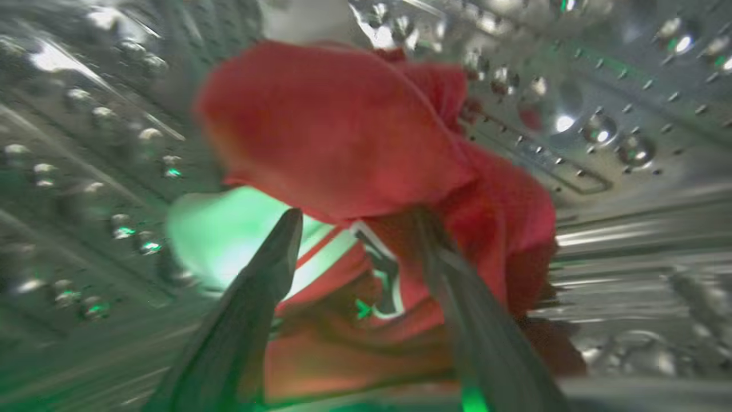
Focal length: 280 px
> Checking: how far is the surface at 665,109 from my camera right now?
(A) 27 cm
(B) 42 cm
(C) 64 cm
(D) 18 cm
(D)
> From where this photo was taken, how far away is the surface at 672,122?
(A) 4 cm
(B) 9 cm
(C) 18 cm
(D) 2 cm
(C)
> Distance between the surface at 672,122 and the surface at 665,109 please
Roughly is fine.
1 cm
